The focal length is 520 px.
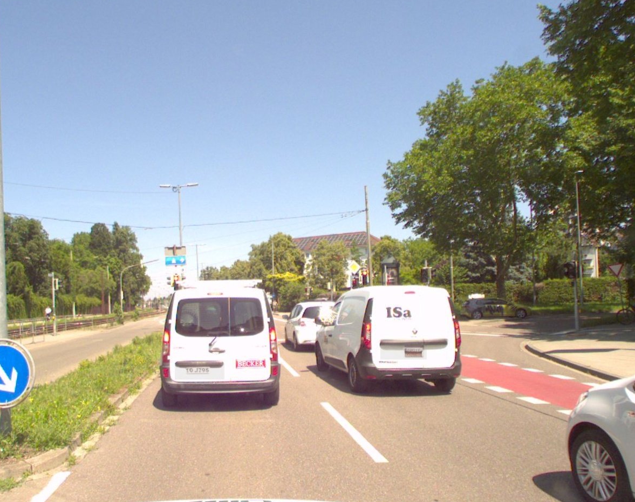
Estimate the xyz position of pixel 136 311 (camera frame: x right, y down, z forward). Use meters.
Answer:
(-21.47, 6.91, 58.22)

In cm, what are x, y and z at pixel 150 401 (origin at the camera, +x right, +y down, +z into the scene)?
(-260, 229, 758)

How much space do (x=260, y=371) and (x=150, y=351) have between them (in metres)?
7.56

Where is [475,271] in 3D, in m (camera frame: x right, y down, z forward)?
(18.55, 2.84, 69.40)

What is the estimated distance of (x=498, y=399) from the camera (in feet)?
27.6

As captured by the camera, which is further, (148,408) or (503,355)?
(503,355)

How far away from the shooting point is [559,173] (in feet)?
134

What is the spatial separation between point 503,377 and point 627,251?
63.5 feet

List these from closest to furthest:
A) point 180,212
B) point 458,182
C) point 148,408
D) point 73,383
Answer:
1. point 148,408
2. point 73,383
3. point 180,212
4. point 458,182

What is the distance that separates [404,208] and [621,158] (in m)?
24.3

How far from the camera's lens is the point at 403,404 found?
306 inches

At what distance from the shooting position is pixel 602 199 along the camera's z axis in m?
44.0

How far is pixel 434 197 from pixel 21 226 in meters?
51.7

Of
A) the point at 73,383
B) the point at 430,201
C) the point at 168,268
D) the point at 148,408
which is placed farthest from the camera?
the point at 430,201

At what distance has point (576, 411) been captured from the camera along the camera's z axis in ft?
14.2

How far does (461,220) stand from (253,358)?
40.2m

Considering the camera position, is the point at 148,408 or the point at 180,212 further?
the point at 180,212

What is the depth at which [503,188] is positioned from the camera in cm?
4009

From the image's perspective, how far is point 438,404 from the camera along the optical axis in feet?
26.1

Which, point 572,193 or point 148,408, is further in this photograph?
point 572,193

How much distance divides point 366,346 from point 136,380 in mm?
4190

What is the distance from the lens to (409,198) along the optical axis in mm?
45880

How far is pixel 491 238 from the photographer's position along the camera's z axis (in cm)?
4211
